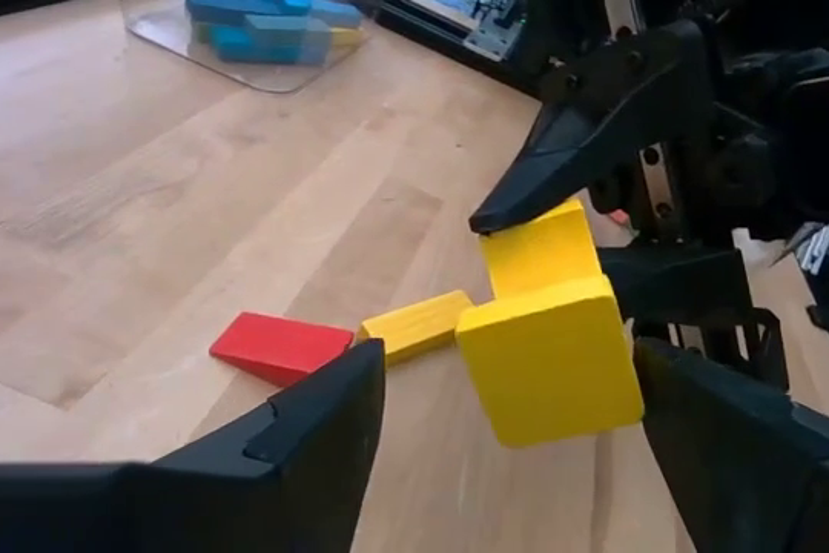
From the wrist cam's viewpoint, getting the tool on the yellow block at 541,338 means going up.
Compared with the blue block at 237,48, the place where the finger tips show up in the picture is lower.
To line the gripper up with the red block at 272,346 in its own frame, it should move 9.9 centimetres left and 5.4 centimetres down.
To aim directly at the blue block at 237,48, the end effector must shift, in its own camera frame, up.
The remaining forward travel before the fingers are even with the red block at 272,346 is 11.6 centimetres.
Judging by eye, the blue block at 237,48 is 41.6 centimetres from the camera.
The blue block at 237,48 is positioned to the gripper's left.
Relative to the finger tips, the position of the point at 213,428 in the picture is lower.
